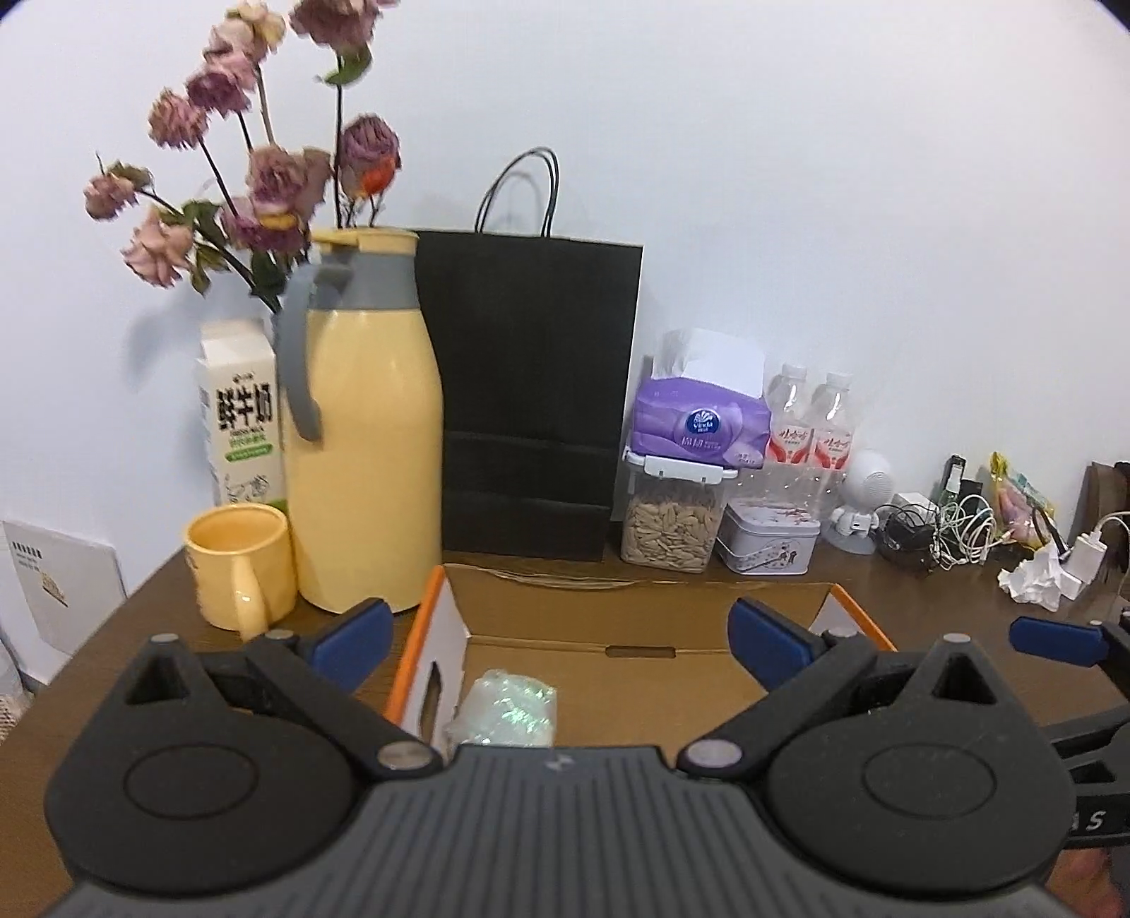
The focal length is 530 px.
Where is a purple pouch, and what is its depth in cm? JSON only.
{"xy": [680, 419], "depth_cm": 49.7}
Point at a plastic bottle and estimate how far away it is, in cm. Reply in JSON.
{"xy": [830, 419], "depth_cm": 61.0}
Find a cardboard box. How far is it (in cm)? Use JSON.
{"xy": [637, 661], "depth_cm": 40.0}
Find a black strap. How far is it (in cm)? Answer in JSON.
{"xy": [543, 154], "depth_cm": 51.7}
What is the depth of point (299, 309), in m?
0.299
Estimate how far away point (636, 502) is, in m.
0.538
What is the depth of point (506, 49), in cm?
47.5
